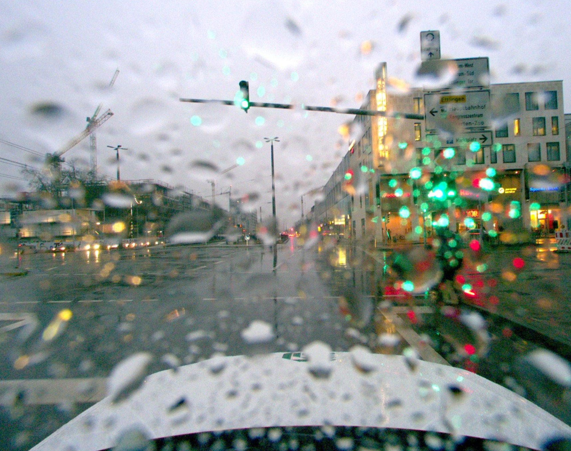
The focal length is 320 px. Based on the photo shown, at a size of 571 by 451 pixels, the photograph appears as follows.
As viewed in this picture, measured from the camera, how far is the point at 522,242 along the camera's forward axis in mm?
22061

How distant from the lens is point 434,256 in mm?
5467

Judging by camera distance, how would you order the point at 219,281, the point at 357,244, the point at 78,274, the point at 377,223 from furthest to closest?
1. the point at 357,244
2. the point at 377,223
3. the point at 78,274
4. the point at 219,281

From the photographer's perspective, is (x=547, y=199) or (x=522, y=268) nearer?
(x=522, y=268)

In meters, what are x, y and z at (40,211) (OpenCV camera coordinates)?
(-49.87, -2.82, 69.22)

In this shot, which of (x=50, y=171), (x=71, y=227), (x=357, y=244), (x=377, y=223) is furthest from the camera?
(x=50, y=171)

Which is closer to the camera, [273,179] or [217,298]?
[217,298]

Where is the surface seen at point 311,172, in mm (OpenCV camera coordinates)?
(4592, -9015, 55718)

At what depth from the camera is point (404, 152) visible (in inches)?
405

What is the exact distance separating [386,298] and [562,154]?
50591 millimetres

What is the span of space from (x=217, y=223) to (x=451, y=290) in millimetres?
35224

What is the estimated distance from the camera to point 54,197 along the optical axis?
82.2 metres

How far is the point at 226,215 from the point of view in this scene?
39017mm

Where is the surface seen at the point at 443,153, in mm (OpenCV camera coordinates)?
(4995, -2237, 9909)

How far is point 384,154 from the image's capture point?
1044 centimetres

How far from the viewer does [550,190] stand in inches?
1761

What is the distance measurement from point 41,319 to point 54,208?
92.5 metres

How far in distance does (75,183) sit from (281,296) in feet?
284

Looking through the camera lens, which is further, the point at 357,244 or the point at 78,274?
the point at 357,244

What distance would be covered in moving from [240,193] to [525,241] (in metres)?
28.7

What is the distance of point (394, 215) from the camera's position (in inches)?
1955

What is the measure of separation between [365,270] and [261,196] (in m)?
21.2

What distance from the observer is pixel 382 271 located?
143ft
